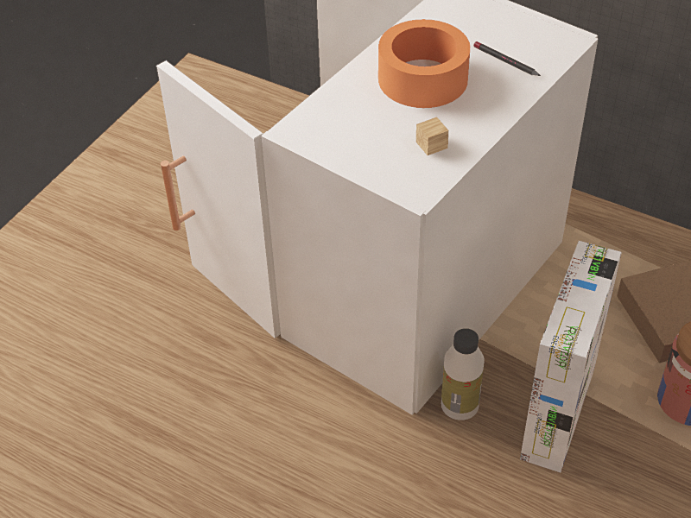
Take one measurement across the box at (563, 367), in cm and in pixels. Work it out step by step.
Real size ≈ 28.3 cm
Endpoints: (539, 465), (594, 245)
Apparent size = √((594 − 539)² + (465 − 245)²) = 227 px
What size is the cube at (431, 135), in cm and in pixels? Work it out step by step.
Real size ≈ 3.9 cm
Endpoints: (415, 142), (447, 130)
Apparent size = √((447 − 415)² + (142 − 130)²) = 34 px
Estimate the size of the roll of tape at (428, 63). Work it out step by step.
Real size ≈ 10.3 cm
Endpoints: (378, 63), (468, 63)
Apparent size = 468 − 378 = 90 px
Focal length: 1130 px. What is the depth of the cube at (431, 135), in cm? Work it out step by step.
Distance from the camera = focal length × real size ÷ apparent size = 1130 × 3.9 ÷ 34 = 129.6 cm
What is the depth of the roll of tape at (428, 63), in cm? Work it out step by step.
Distance from the camera = focal length × real size ÷ apparent size = 1130 × 10.3 ÷ 90 = 129.3 cm
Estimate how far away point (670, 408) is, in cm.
143.2
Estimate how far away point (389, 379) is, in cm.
143.9
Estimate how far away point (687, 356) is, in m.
1.359
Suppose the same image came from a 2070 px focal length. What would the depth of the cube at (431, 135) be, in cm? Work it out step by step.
Distance from the camera = focal length × real size ÷ apparent size = 2070 × 3.9 ÷ 34 = 237.4 cm
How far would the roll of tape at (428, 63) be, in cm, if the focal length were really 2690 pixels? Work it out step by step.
Distance from the camera = focal length × real size ÷ apparent size = 2690 × 10.3 ÷ 90 = 307.9 cm
